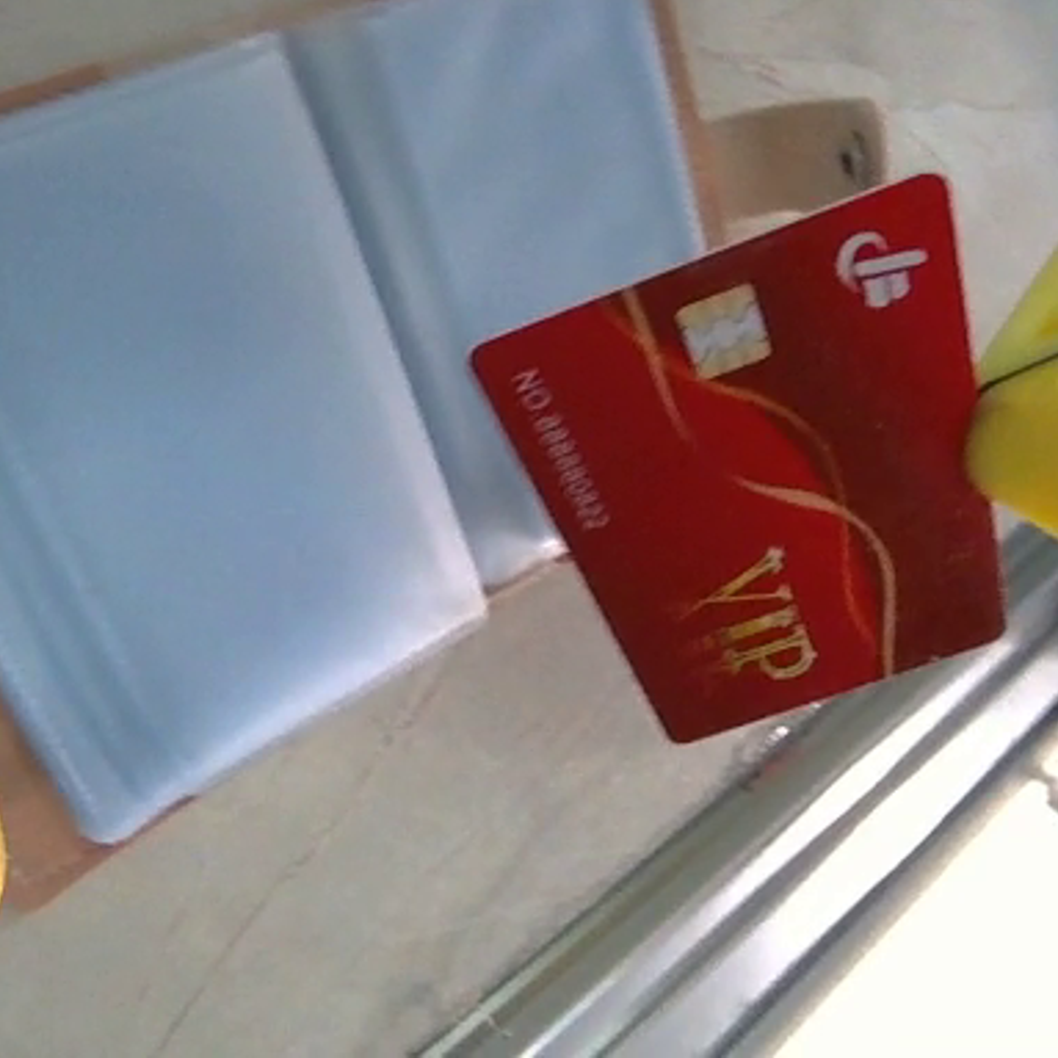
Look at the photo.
Question: Determine the physical width of the red credit card at (755, 473).
Answer: Best guess: 5.3 cm.

Question: what is distance of the red credit card at (755, 473) to the camera
Answer: Around 13.3 cm.

